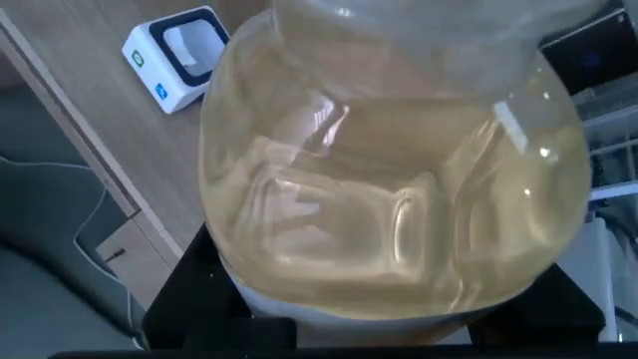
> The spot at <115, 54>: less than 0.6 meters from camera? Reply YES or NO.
YES
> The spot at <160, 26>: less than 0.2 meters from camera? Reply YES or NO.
NO
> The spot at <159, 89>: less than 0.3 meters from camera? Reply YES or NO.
NO
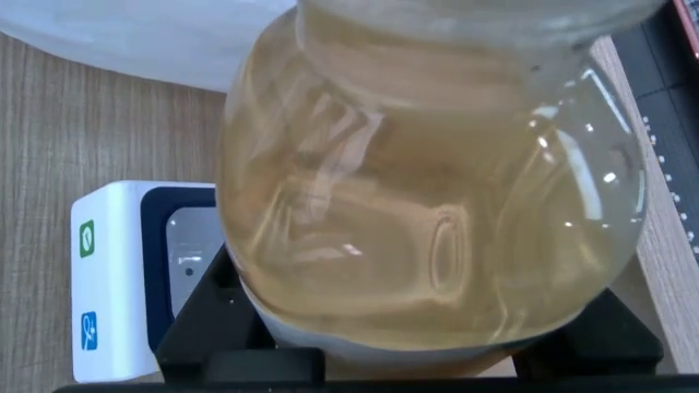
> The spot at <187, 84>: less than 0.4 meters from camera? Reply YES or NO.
YES
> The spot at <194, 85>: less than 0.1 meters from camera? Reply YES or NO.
NO
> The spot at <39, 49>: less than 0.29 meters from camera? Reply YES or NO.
YES
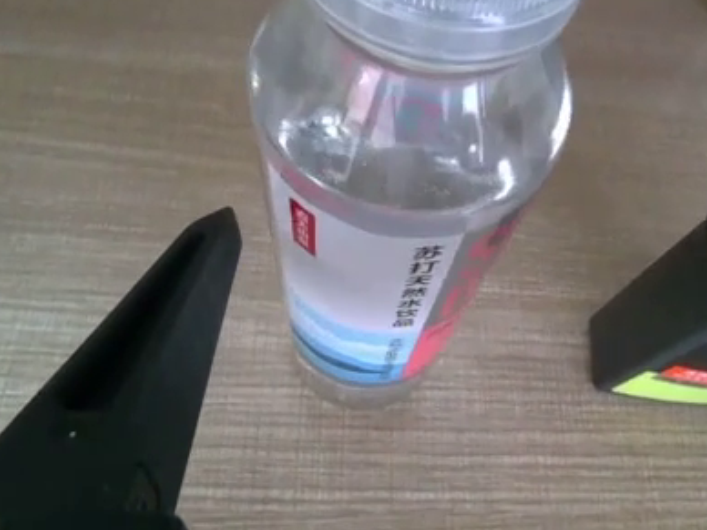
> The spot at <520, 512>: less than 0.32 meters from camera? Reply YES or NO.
YES
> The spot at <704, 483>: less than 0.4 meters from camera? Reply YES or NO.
YES
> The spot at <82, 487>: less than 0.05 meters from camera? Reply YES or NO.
NO
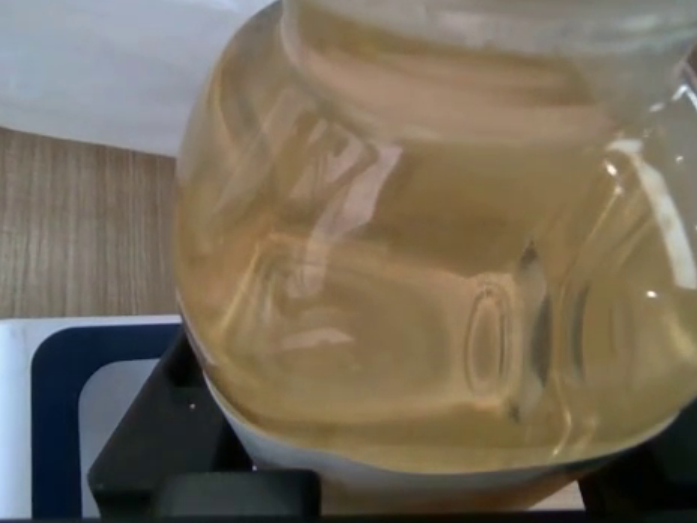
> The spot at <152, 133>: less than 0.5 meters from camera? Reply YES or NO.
YES
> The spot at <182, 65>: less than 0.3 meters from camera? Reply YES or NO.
YES
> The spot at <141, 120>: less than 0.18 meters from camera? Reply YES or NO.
NO
